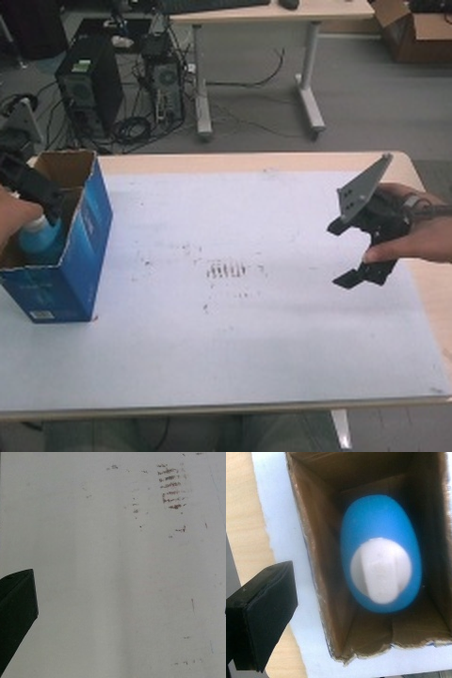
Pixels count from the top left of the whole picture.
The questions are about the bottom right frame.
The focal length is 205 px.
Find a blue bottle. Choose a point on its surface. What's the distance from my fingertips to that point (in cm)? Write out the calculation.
Where the fingertips would meet: at (378, 578), depth ≈ 11.4 cm
Blue bottle: at (380, 562), depth ≈ 10.2 cm
Ahead = object depth - fingertip depth = 10.2 - 11.4 = -1.2 cm
Right of the fingertips ≈ 0.0 cm
Down from the fingertips ≈ -0.9 cm
Total distance = sqrt(ahead^2 + right^2 + down^2) = sqrt((-1.2)^2 + 0.0^2 + (-0.9)^2) = 1.5 cm
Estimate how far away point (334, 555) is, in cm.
19.6
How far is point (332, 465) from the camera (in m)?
0.173
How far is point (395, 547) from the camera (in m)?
0.106
